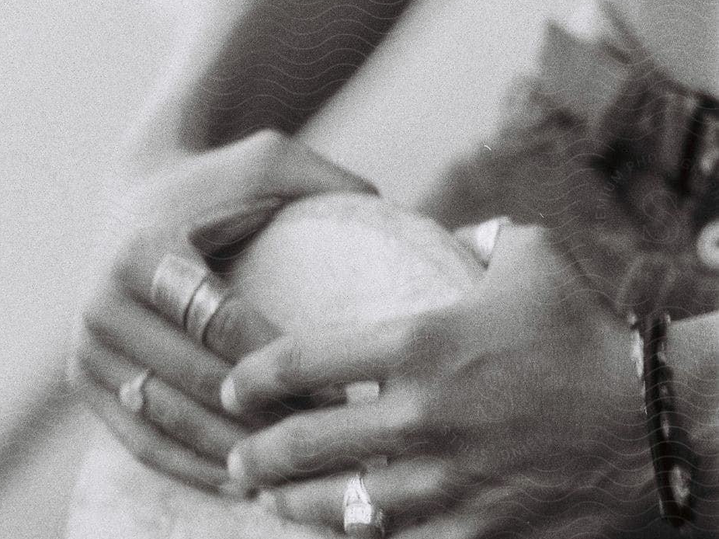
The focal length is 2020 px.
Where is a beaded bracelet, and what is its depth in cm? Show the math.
Location: (662, 420)
Opposite edges: (645, 317), (682, 526)
Size in the image = √((682 - 645)² + (526 - 317)²) = 212 px
Actual size ≈ 7.1 cm
Depth = focal length · actual size / size in the image = 2020 · 7.1 / 212 = 67.7 cm
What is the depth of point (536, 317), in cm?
67.6
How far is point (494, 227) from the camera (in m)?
0.694
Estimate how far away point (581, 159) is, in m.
0.702
